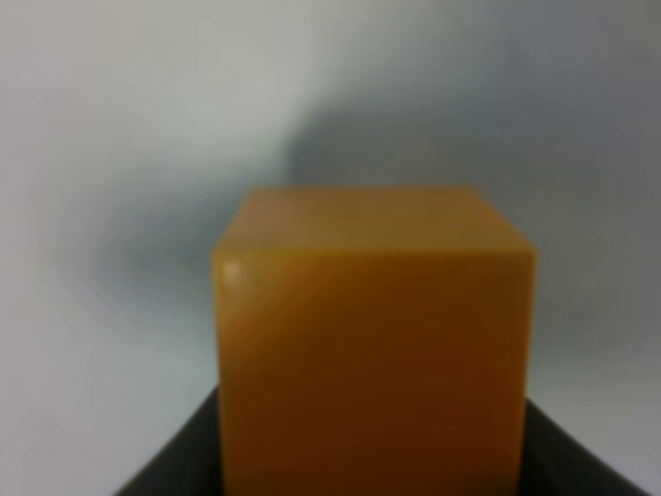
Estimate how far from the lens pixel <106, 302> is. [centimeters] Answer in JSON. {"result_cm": 14.6}
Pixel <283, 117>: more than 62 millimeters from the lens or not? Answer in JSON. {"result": true}
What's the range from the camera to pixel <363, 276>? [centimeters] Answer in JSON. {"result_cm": 8.5}
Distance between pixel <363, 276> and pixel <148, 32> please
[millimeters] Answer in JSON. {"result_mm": 72}
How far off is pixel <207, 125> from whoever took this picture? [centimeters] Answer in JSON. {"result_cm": 12.9}
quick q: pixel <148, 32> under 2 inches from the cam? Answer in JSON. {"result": false}
